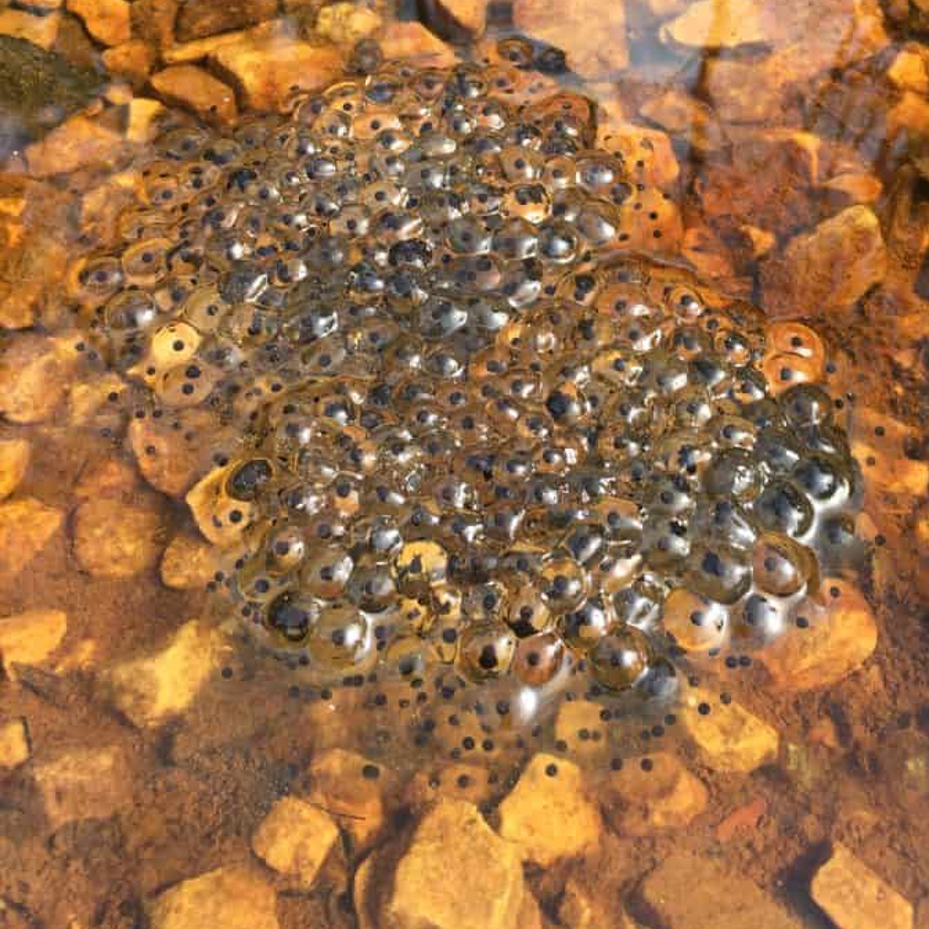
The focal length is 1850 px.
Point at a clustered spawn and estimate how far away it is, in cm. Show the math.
Location: (470, 400)
Edge pixels: (146, 184), (792, 616)
Apparent span = √((792 - 146)² + (616 - 184)²) = 777 px
Actual span ≈ 15.2 cm
Distance from the camera = focal length · actual span / apparent span = 1850 · 15.2 / 777 = 36.2 cm
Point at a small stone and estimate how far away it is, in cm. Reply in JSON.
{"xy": [456, 886], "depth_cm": 31.6}
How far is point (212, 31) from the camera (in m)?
0.42
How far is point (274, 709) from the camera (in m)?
0.33
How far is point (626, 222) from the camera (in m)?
0.39
